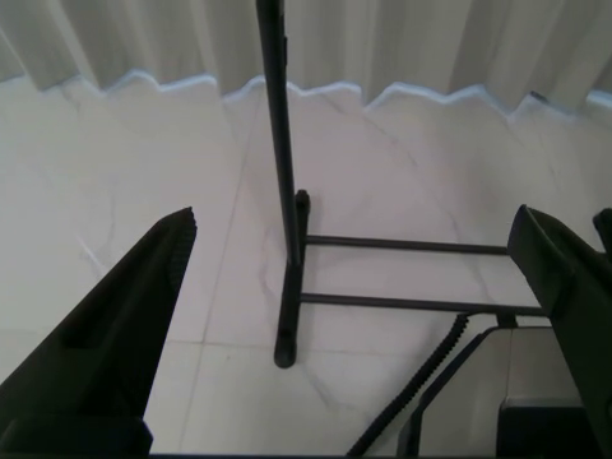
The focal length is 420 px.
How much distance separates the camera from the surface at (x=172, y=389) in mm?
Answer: 740
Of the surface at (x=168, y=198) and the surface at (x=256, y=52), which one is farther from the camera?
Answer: surface at (x=256, y=52)
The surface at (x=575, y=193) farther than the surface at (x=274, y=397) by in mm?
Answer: 266
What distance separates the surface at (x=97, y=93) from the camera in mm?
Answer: 1214
